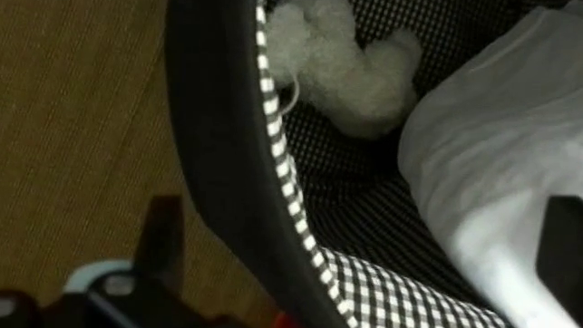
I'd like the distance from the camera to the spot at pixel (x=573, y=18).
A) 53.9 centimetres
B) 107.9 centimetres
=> A) 53.9 centimetres
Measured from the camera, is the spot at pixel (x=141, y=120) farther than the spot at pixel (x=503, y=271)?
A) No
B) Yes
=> B) Yes
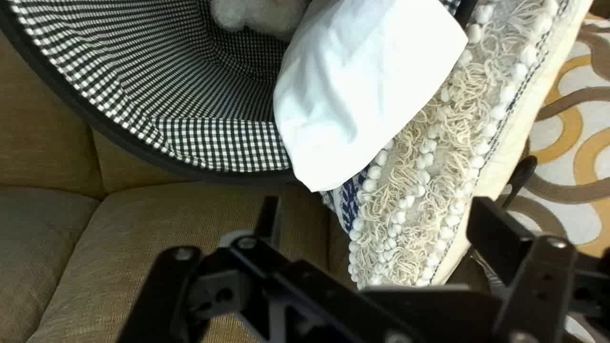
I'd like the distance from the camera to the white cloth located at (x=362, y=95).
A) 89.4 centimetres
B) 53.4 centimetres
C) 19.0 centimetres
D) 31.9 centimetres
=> D) 31.9 centimetres
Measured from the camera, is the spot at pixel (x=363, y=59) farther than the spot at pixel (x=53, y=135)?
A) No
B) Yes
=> A) No
